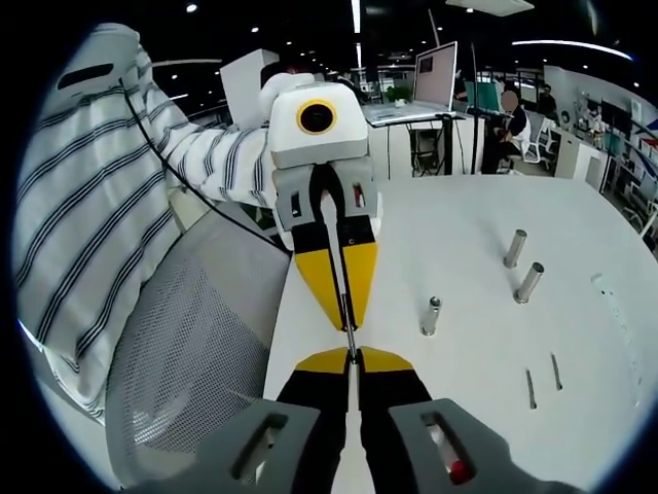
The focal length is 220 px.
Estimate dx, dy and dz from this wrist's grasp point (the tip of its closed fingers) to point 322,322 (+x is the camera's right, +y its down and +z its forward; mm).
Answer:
(-32, 33, 157)

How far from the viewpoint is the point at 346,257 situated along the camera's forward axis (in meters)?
0.12

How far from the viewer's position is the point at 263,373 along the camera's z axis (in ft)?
0.87

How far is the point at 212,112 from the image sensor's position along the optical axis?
3.47m

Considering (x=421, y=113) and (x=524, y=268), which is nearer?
(x=524, y=268)

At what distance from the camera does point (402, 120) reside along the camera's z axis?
0.52 metres

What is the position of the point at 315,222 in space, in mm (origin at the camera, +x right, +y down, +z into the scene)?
(-17, -18, 136)

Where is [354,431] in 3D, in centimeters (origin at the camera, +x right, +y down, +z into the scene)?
(1.2, 18.5, 16.8)

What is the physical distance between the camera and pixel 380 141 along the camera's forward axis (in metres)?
1.74

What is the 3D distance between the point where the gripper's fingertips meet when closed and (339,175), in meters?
0.12

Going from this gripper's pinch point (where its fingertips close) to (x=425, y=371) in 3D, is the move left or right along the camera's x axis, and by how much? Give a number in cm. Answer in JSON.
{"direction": "right", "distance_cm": 8.8}

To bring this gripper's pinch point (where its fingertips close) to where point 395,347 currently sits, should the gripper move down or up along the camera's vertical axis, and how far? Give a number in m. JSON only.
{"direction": "down", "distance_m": 0.052}

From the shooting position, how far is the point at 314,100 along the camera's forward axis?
11.7 centimetres

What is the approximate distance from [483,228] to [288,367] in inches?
16.20

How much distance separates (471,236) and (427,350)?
0.24 meters

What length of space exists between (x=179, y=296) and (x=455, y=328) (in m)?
0.36

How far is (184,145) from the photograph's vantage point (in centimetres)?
24.5

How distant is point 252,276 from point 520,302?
41.7 centimetres

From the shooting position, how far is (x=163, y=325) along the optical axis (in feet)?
0.63

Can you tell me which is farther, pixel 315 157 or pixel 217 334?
pixel 217 334

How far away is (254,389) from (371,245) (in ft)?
0.86

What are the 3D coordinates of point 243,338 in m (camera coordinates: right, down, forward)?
(-0.142, 0.123, 0.271)

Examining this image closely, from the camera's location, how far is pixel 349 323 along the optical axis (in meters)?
0.11

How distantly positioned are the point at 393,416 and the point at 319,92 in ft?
0.56

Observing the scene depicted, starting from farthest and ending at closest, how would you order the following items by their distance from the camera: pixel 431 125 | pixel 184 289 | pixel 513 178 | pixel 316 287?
pixel 431 125 → pixel 513 178 → pixel 184 289 → pixel 316 287

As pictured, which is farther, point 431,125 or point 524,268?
point 431,125

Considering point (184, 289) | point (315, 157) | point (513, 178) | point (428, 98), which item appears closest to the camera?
point (315, 157)
